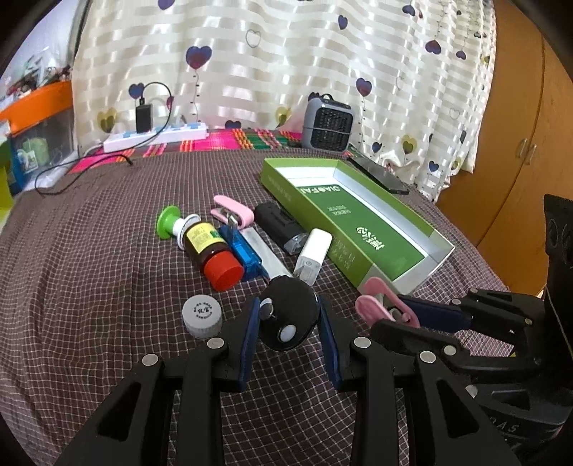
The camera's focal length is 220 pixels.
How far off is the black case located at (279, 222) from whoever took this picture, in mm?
217 millimeters or so.
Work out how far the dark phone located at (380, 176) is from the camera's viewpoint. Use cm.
I'd estimate 43.6 centimeters.
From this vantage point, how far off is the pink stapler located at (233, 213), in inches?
8.7 inches.
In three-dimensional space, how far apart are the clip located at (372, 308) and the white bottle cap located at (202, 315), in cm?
Around 10.6 centimeters.
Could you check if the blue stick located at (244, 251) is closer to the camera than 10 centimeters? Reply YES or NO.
NO
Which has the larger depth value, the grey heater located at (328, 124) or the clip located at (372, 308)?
The farther one is the grey heater.
